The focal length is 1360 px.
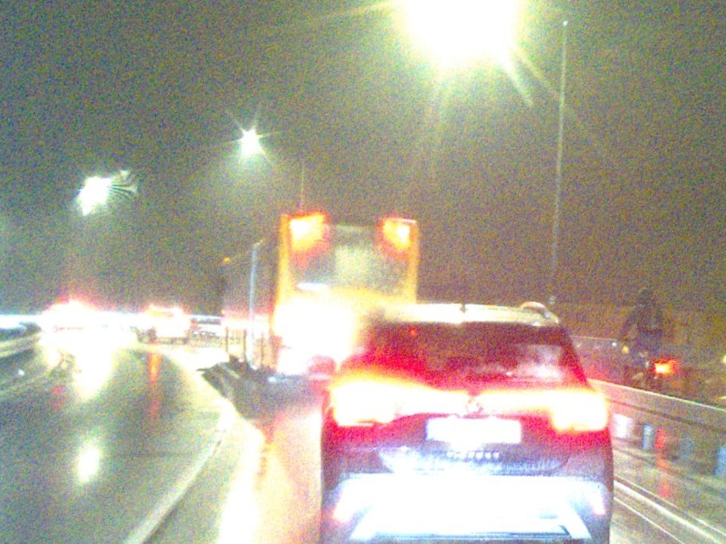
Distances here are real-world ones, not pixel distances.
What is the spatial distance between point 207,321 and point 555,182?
5108cm

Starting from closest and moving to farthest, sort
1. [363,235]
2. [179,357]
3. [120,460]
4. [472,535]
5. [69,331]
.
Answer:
[472,535] → [120,460] → [363,235] → [179,357] → [69,331]

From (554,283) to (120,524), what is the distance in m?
3.95

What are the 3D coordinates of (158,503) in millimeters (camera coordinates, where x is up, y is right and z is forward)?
(-1726, -1590, 10708)

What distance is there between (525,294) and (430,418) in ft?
2.76

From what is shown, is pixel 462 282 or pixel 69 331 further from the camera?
pixel 69 331

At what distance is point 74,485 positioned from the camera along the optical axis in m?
12.0

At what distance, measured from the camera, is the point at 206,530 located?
930 centimetres

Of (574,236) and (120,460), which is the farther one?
(120,460)

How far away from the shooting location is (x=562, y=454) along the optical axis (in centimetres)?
700

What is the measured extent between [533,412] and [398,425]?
0.70 metres

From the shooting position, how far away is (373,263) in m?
23.2

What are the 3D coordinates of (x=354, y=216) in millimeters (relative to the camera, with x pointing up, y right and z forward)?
(894, -138, 23115)

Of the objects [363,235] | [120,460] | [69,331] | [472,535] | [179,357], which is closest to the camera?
[472,535]

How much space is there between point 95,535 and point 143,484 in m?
2.63

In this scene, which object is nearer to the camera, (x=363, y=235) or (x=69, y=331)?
(x=363, y=235)

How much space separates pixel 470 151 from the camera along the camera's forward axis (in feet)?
23.3

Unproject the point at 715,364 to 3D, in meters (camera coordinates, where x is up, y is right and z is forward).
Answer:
(-1.37, 5.49, 20.87)

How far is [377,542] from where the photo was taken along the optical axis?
6920 millimetres

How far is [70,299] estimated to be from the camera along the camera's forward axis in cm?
7474

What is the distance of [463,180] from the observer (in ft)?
23.3

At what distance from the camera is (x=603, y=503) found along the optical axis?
276 inches

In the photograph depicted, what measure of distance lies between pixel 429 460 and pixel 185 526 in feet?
10.1
